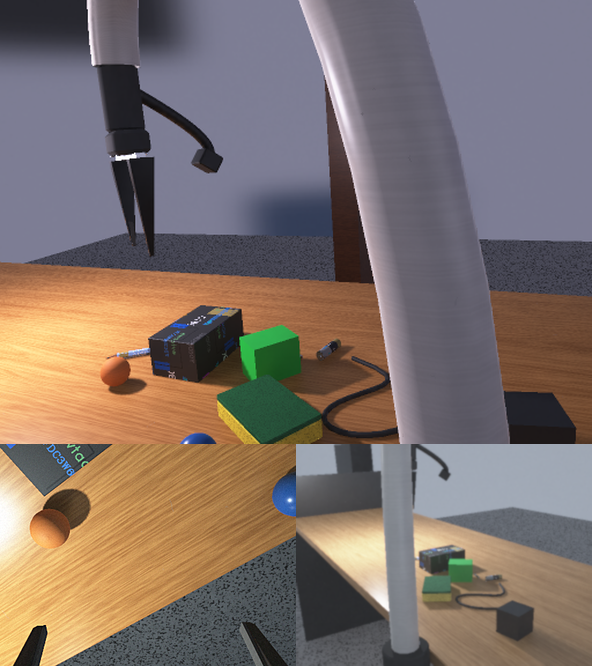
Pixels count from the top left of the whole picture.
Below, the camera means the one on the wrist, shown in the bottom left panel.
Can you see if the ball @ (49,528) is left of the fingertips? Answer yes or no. Yes
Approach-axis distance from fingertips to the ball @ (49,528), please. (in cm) Looks like 16.1 centimetres.
